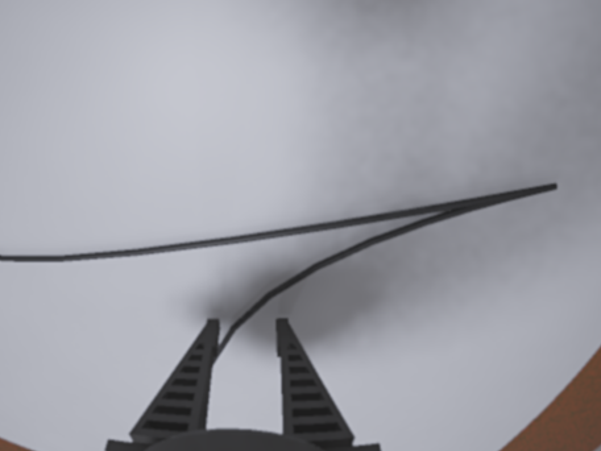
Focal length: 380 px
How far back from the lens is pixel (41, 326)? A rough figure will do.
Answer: 7 in
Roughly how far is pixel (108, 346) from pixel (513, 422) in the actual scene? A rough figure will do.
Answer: 13 in
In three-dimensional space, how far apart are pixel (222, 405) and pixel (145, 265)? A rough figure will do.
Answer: 4 in
